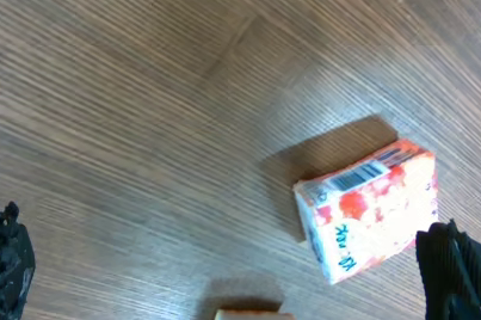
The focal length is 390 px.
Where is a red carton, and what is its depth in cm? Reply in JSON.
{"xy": [367, 204], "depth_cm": 19.4}
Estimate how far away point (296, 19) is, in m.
0.179
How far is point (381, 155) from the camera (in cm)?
21.3
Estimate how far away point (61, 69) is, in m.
0.157
